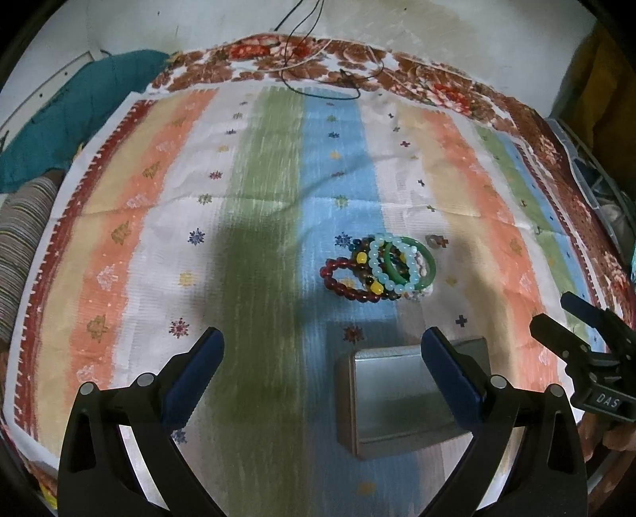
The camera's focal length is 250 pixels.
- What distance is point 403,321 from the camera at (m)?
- Around 0.264 m.
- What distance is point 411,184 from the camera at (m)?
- Around 0.364 m.
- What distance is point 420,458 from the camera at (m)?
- Around 0.182 m.
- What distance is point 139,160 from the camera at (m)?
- Around 0.331 m.
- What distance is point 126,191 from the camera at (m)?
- Around 0.296 m.
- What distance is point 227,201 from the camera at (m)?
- Around 0.307 m.
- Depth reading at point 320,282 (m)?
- 0.274 m.
